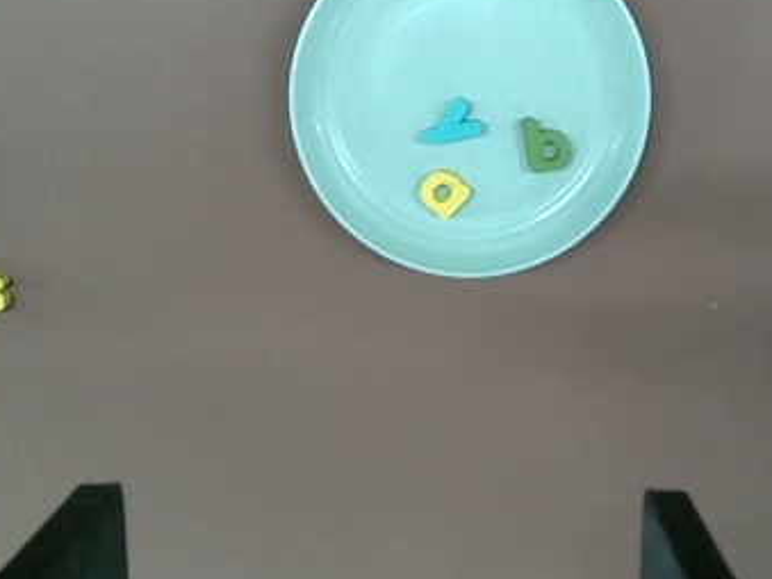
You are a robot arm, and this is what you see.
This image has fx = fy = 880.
How far ahead along the tool axis is the green plate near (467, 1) from the TCP? (in cm) -> 34.5
How far must the end effector travel sideways and vertically to aim directly at the green plate? (in cm) -> 2.4 to the right and 12.5 up
